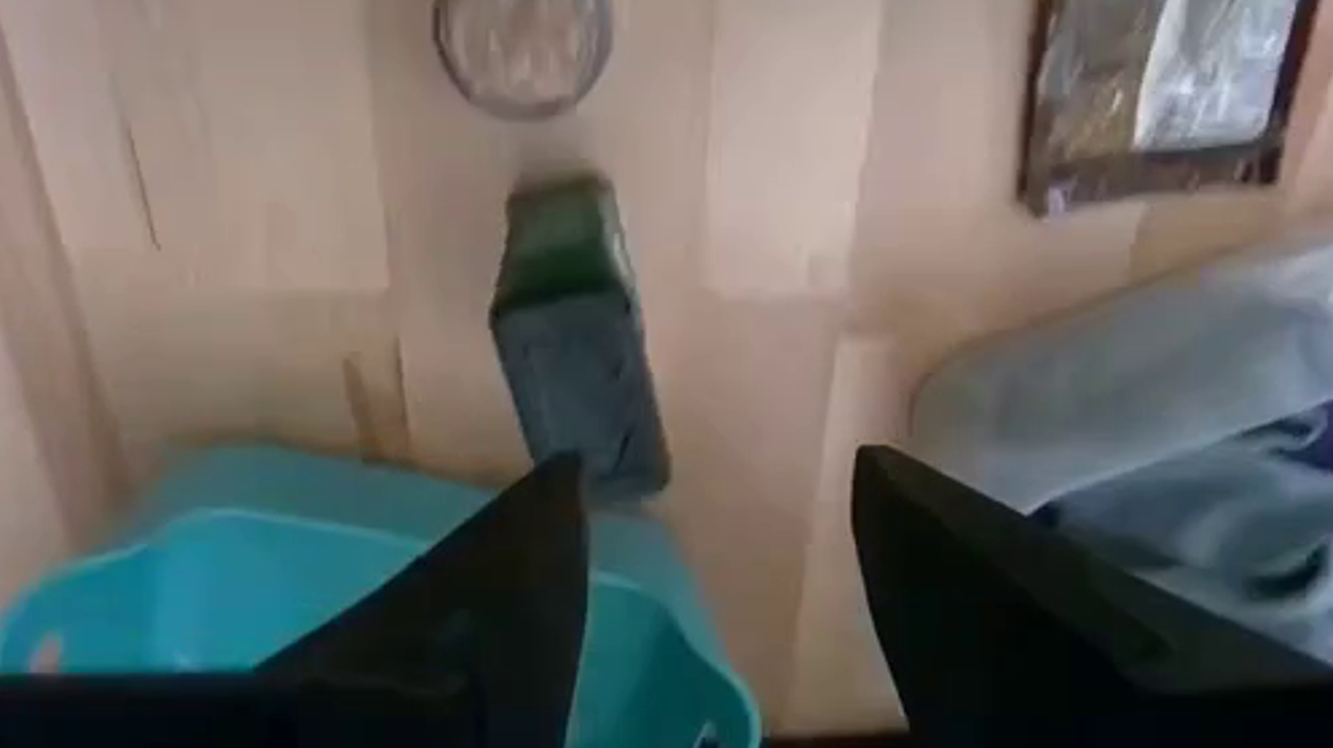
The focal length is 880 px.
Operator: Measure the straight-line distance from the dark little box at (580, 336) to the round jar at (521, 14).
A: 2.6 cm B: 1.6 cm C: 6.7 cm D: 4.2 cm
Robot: C
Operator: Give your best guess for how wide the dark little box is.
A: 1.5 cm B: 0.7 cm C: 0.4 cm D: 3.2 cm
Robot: D
